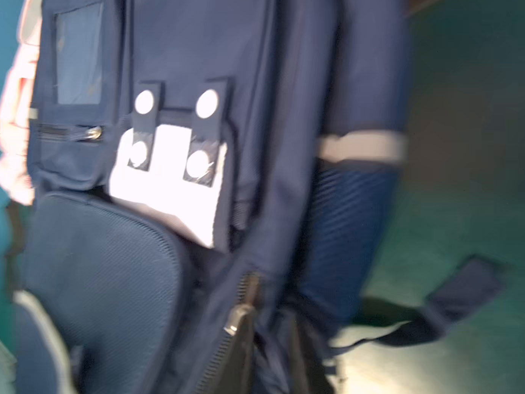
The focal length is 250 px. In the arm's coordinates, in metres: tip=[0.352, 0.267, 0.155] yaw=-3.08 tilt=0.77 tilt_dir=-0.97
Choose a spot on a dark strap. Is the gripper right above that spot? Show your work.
Dark strap: pixel (459, 300)
Spot straight below the gripper: (290, 319)
Error right in the picture ~ 0.086 m
Error up in the picture ~ -0.003 m
Picture right, in the arm's axes = (cos(yaw), sin(yaw)) = (cos(-3.08), sin(-3.08)) = (-0.998, -0.062)
Picture up, in the arm's axes = (-sin(yaw), cos(yaw)) = (0.062, -0.998)
Move = error right * picture right + error up * picture up = 0.086 * (-0.998, -0.062) + (-0.003) * (0.062, -0.998) = (-0.086, -0.002) m
Goal = tip + move = (0.352, 0.267) + (-0.086, -0.002) = (0.266, 0.265) m
Distance to move = sqrt((-0.086)**2 + (-0.002)**2) = 0.086 m
Lined up (within 0.02 m)? 0.086 >= 0.02, so no
